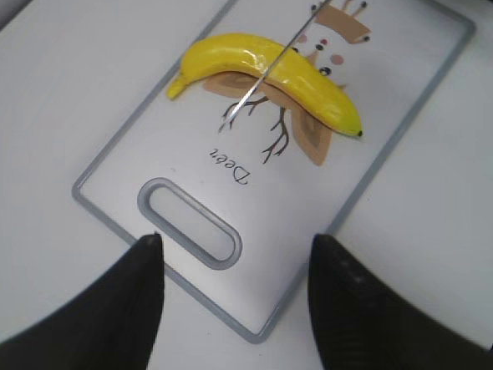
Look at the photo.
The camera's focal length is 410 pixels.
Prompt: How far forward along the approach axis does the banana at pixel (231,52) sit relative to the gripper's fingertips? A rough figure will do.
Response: Something like 0.29m.

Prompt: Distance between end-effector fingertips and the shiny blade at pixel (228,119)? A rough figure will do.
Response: 0.29m, roughly.

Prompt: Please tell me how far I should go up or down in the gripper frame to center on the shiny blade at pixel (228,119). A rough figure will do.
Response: Shift 0.03m down.

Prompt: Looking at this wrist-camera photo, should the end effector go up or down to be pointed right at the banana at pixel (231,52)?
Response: Camera frame says up.

